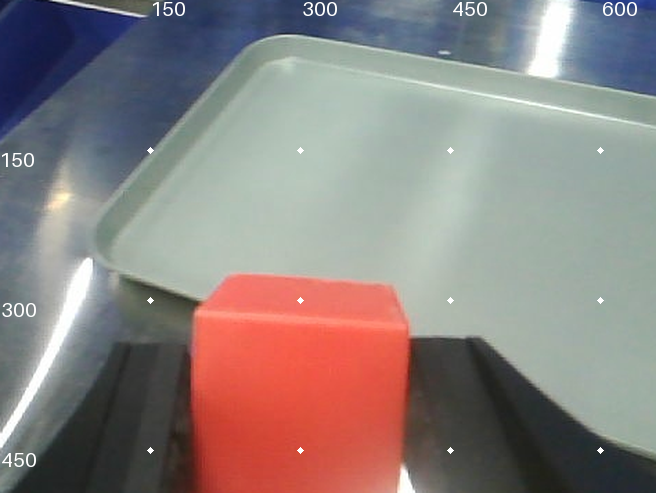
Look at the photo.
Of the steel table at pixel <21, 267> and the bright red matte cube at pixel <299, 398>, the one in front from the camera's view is the bright red matte cube.
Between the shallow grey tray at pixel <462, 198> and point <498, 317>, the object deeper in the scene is the shallow grey tray at pixel <462, 198>.
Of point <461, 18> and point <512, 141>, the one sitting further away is point <461, 18>.
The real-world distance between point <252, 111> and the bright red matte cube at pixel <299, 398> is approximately 37.1 cm.
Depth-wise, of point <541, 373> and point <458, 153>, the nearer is point <541, 373>.
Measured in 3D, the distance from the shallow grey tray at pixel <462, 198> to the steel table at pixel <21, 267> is 24.9 cm.
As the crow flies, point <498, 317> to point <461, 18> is 27.9 cm.
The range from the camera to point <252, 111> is 45.3 cm.
